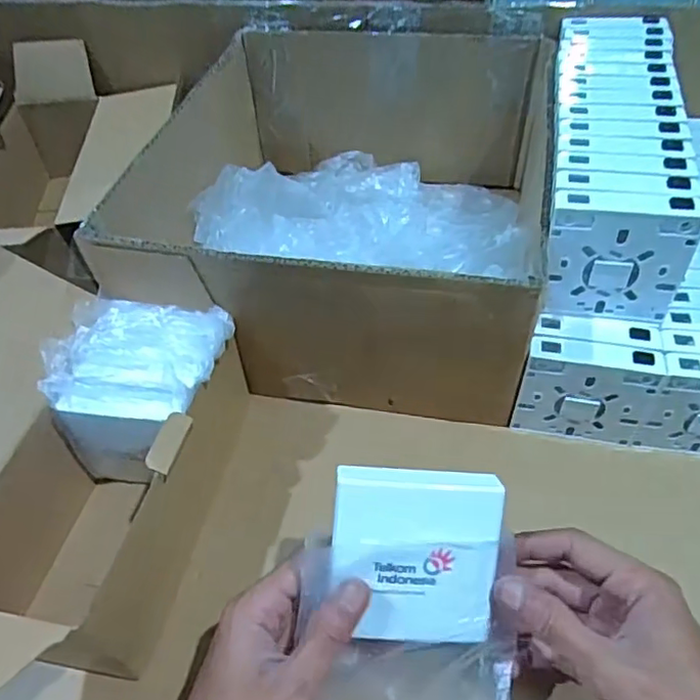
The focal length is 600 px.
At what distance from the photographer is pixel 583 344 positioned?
16.02 inches

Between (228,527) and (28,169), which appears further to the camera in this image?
(28,169)

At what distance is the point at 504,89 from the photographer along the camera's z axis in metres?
0.585

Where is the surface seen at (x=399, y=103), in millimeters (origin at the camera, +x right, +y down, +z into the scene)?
(51, -251, 616)

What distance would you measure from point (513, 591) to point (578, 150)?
0.920 feet

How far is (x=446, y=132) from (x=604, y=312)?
0.299 metres

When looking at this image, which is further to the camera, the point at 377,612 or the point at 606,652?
the point at 377,612

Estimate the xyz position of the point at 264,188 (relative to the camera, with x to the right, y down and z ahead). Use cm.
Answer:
(-7.9, -14.9, 56.0)

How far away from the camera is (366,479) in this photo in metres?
0.311

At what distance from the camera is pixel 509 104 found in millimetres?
593

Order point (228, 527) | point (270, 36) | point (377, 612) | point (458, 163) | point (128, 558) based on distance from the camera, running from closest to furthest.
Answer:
point (377, 612) < point (128, 558) < point (228, 527) < point (270, 36) < point (458, 163)

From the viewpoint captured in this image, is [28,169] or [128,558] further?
[28,169]

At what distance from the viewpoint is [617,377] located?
1.314 ft

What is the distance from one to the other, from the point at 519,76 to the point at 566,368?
32.0 cm

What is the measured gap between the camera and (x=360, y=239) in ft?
1.591

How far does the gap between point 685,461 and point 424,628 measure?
0.248 metres

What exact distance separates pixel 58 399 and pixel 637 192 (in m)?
0.385

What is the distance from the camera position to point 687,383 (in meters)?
0.391

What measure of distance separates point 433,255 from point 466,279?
0.166 m

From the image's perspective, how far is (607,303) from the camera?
411 millimetres

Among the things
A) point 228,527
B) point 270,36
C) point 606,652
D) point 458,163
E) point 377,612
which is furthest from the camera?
point 458,163

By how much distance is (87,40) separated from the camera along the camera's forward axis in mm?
630

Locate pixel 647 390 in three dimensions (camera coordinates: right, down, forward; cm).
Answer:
(19.7, 2.7, 40.1)
